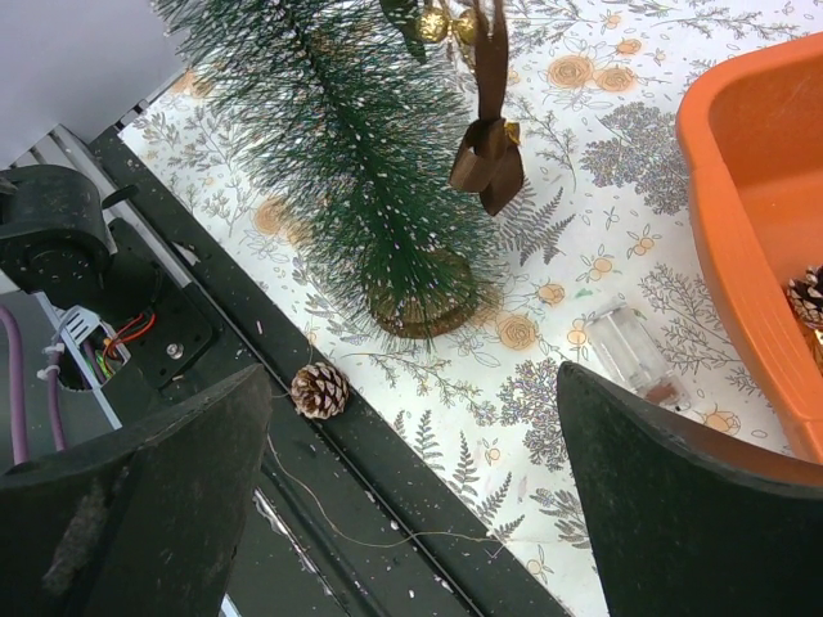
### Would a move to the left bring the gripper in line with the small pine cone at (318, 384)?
Yes.

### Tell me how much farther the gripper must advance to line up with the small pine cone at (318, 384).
About 12.0 centimetres, forward only.

